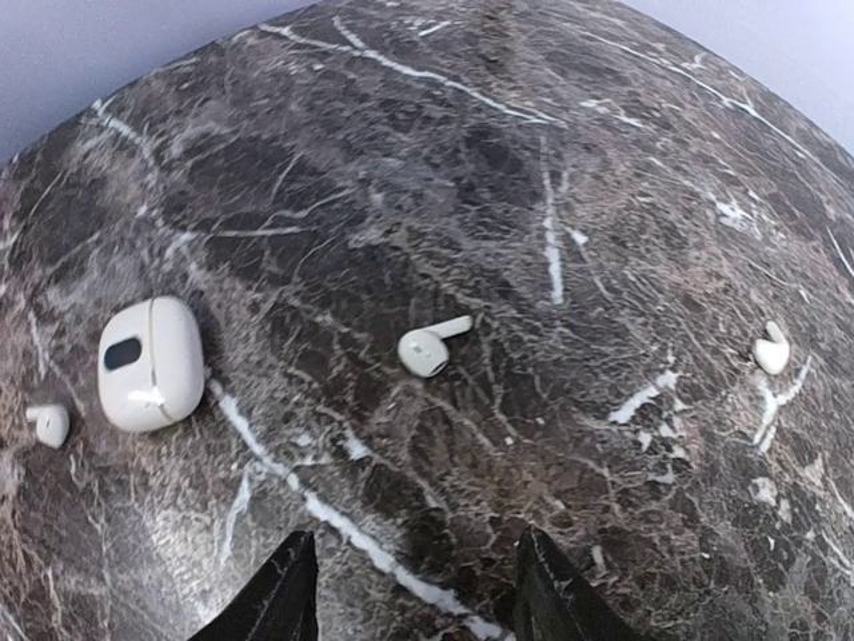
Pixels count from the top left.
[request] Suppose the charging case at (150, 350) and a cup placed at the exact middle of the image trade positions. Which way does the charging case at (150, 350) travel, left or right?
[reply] Right.
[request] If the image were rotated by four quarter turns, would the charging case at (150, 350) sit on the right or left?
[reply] Left.
